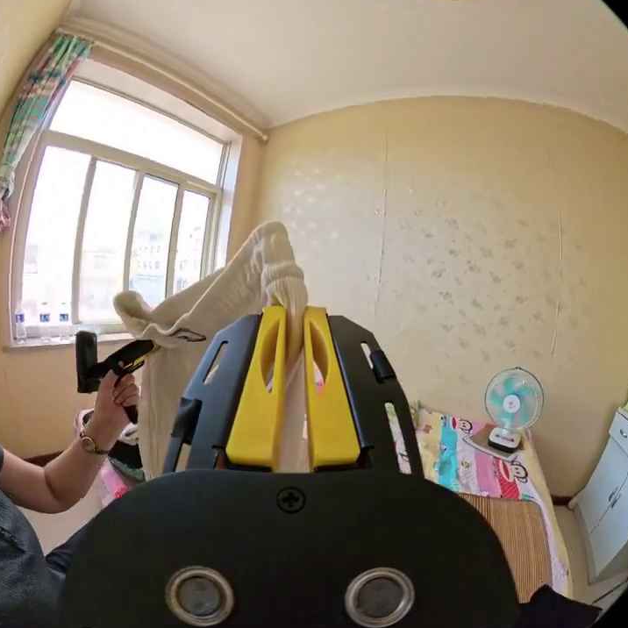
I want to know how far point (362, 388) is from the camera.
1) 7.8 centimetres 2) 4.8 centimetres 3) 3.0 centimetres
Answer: 1) 7.8 centimetres
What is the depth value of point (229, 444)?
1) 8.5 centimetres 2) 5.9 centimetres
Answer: 2) 5.9 centimetres
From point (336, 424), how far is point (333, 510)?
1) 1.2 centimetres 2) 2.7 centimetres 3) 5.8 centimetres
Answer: 2) 2.7 centimetres
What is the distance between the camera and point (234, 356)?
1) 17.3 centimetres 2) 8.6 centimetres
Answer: 2) 8.6 centimetres
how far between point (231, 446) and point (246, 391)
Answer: 1.9 centimetres
